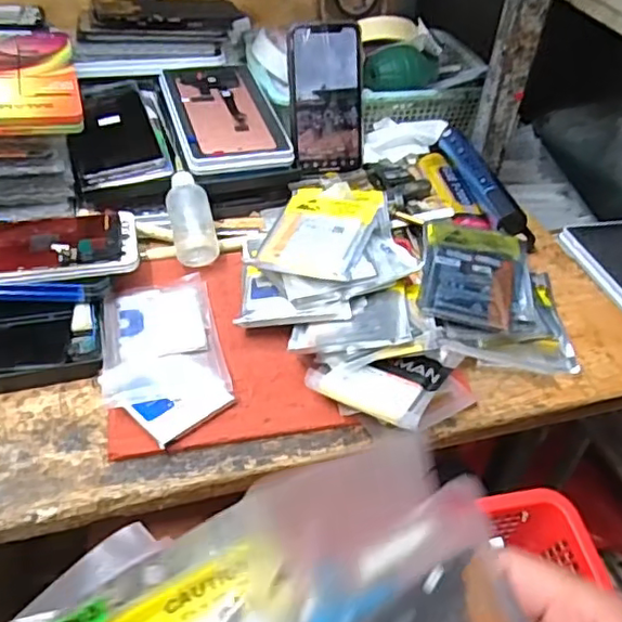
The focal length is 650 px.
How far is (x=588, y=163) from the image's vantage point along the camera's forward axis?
2.957 feet

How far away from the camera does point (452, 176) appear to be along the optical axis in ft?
2.127

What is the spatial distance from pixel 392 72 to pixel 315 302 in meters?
0.330

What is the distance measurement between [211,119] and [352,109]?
0.142m

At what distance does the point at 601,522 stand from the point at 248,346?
26.94 inches

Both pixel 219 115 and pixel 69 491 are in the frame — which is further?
pixel 219 115

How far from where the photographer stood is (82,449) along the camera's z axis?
0.418 meters

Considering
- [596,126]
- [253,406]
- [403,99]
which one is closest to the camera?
[253,406]

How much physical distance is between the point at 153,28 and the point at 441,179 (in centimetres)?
33.4

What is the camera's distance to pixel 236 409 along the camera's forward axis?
442 mm

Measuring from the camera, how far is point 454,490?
0.269 m

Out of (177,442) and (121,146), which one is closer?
(177,442)

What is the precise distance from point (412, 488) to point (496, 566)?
0.163 feet

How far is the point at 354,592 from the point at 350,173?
18.92 inches

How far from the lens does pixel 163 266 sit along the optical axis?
55.2 centimetres

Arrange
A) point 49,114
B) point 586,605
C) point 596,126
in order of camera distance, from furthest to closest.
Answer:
point 596,126 > point 49,114 > point 586,605

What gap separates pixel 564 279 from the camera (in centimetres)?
57.5

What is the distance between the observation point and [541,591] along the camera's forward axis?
264mm

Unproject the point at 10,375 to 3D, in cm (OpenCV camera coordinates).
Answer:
(-20.9, 4.5, 45.0)

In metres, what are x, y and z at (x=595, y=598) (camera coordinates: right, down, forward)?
(0.112, 0.113, 0.255)

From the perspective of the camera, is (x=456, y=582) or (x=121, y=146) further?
(x=121, y=146)

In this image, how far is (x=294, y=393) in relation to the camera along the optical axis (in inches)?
18.04

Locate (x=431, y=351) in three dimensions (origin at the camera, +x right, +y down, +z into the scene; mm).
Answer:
(85, 29, 458)
